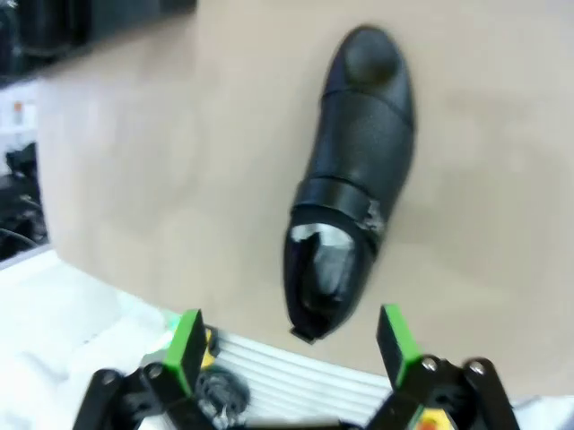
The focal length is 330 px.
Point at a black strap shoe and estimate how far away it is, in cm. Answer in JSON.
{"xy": [360, 165], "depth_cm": 23.7}
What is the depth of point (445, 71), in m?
0.24
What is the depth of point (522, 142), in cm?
23.1
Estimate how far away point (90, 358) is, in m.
0.53
